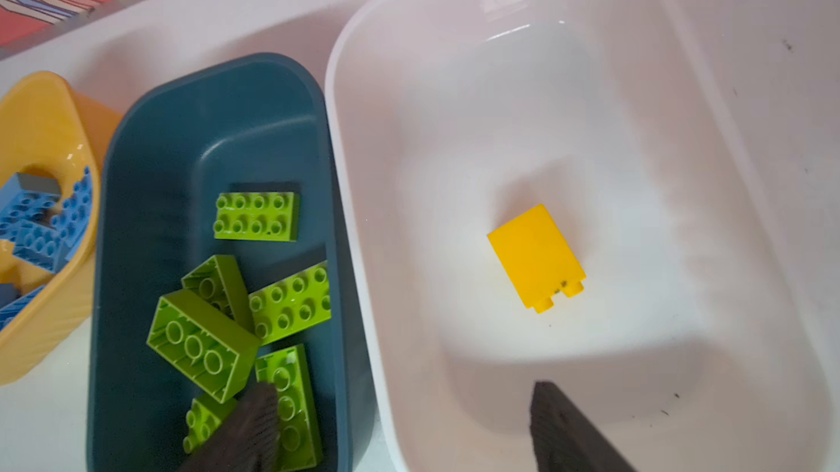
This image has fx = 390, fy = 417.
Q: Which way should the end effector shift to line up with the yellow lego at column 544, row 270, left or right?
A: right
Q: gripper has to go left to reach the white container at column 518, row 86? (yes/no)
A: No
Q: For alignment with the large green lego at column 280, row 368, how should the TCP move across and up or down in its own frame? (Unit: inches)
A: It's 2.8 in left and 4.6 in down in the gripper's frame.
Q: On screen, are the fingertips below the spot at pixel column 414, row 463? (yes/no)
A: No.
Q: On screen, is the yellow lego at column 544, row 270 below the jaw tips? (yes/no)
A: No.
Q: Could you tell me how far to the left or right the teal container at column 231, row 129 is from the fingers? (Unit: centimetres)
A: Estimate: 12.3 cm left.
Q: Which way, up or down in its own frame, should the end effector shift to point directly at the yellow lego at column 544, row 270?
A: In the gripper's own frame, pointing straight at the yellow lego at column 544, row 270 requires the gripper to move down.
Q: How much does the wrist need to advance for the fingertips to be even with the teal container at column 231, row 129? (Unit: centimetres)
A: 21.8 cm more.
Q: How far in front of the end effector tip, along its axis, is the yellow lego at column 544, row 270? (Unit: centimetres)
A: 8.7 cm from the fingertips.
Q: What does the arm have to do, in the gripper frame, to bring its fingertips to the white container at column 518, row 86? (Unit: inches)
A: In the gripper's frame, the offset from the fingertips to the white container at column 518, row 86 is 3.0 in right, 1.2 in up and 6.9 in forward.
